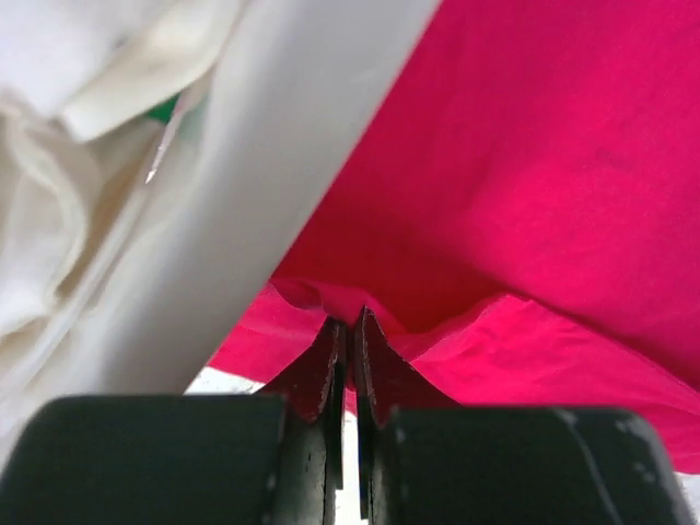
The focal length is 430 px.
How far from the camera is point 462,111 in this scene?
20.0 centimetres

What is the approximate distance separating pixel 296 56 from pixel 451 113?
82mm

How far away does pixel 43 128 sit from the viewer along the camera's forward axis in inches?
6.32

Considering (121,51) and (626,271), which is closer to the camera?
(121,51)

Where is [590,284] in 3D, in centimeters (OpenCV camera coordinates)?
(14.9, 1.3, 27.1)

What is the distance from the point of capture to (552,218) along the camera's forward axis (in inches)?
9.47

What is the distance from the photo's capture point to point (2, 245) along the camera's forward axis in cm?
17.4

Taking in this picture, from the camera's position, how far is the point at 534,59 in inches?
7.69

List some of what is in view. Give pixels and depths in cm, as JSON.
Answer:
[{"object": "cream cloth", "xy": [44, 219], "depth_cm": 17.3}, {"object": "pink cloth", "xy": [525, 164], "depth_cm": 22.1}]

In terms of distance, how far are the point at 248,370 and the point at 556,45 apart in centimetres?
23.0

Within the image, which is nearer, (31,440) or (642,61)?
(31,440)

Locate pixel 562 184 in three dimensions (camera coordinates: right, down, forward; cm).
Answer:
(11.2, -4.3, 23.1)

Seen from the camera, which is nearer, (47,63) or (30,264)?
(47,63)

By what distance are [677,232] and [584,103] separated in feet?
0.39

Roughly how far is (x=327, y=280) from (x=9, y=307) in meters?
0.14

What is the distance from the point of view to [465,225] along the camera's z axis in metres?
0.23

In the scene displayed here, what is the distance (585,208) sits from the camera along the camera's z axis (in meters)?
0.24

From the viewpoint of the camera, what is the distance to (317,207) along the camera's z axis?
0.688 ft
